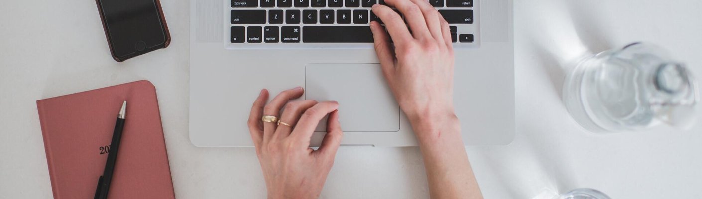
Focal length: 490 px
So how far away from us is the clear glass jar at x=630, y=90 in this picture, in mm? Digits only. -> 553
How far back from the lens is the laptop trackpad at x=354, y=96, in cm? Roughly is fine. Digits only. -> 55
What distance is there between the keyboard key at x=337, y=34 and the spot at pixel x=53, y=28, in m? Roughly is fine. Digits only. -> 0.34
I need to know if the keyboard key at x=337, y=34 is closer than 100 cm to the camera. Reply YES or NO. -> YES
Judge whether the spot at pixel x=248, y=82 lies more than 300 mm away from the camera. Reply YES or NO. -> YES
